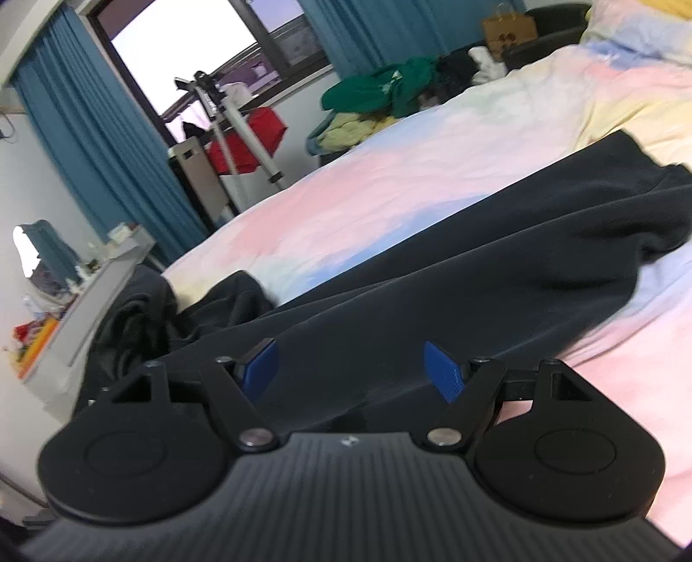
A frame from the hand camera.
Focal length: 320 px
Depth estimate for the paper bag near column 507, row 26, please. In m, please.
Answer:
1.195
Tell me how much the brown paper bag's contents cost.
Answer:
Can't tell from the photo.
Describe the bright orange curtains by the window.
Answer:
The curtains are blue, not orange.
I'd like the distance from the camera to pixel column 487, row 201. In m, please.
Answer:
0.297
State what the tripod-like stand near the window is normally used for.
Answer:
A stand like that is normally used to hold a camera or other device steady.
